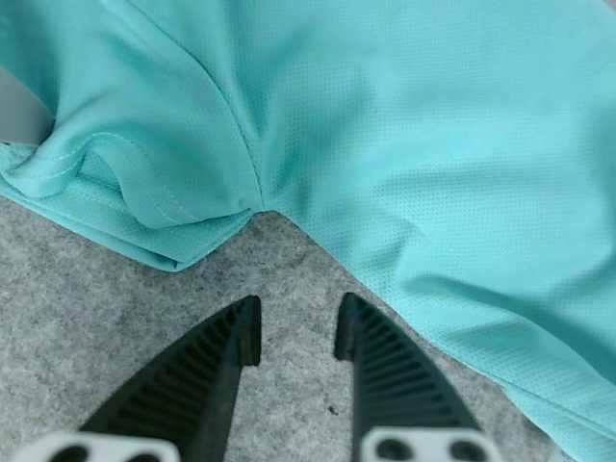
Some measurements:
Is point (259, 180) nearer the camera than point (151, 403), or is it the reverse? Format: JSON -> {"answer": "point (151, 403)"}
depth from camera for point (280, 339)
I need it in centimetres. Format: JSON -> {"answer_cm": 18.1}
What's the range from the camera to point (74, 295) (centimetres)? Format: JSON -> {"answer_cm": 18.3}
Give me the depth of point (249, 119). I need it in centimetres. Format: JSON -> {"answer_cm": 17.3}
